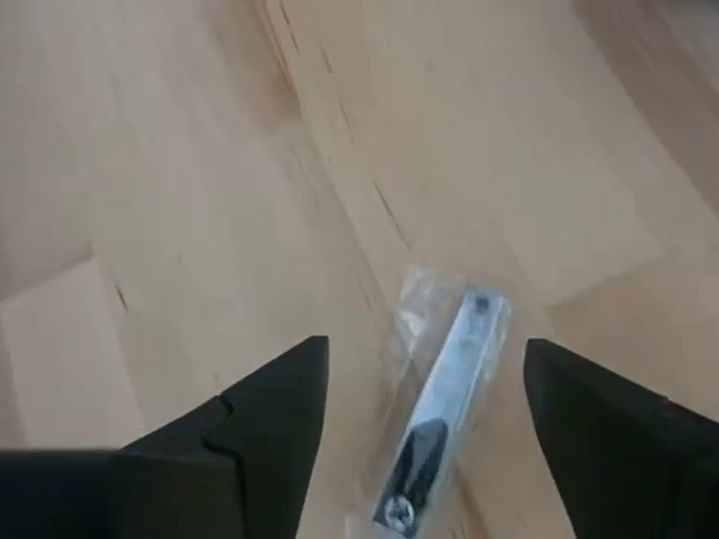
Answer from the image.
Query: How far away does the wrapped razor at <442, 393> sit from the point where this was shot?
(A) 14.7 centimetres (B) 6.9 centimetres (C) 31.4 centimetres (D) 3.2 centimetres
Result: A
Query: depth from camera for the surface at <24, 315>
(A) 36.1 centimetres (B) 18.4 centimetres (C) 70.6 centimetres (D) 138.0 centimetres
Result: B
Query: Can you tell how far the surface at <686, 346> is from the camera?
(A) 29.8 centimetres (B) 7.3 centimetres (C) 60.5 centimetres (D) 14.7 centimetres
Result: D
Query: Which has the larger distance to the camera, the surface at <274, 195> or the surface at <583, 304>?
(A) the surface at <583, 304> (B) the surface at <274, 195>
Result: B
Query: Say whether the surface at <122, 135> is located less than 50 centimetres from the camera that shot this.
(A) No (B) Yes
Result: B
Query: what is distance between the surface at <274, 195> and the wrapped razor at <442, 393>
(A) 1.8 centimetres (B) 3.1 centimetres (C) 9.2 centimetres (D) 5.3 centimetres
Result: C
